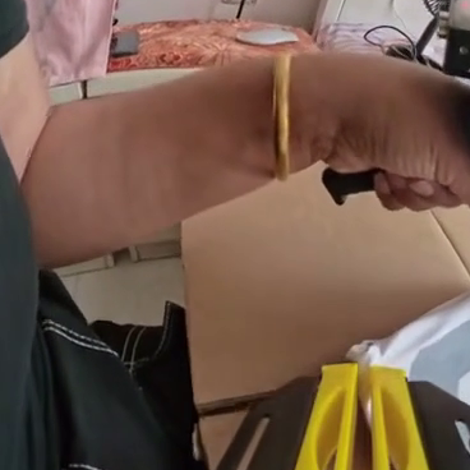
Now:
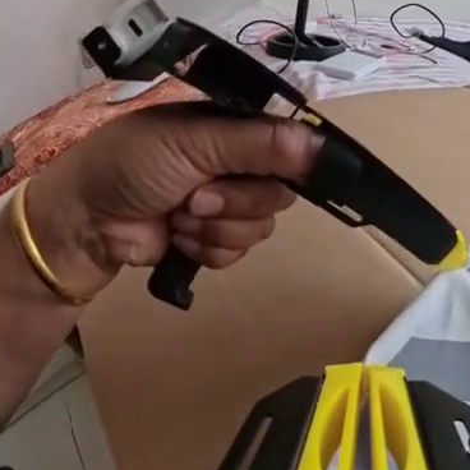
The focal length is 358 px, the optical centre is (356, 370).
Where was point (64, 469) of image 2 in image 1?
hidden
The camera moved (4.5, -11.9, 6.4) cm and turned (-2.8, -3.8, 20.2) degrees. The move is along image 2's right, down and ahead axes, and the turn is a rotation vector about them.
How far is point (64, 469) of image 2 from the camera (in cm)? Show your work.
Same point in image 1: hidden, so can't triangulate
Depth by eye ≈ 104.3 cm
